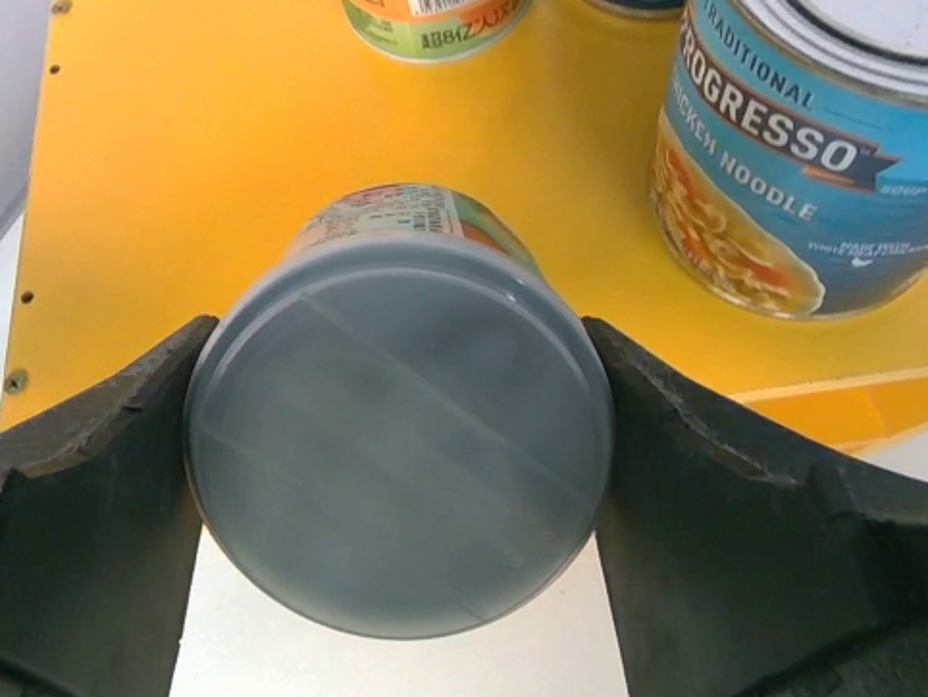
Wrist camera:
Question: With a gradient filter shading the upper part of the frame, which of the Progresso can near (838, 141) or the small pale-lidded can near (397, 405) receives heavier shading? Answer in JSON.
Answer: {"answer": "the Progresso can"}

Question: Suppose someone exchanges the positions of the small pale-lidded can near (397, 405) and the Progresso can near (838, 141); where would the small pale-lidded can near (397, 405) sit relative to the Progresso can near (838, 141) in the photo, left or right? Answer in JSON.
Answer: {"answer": "right"}

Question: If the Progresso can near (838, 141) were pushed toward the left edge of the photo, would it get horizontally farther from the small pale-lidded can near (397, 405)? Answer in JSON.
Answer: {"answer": "no"}

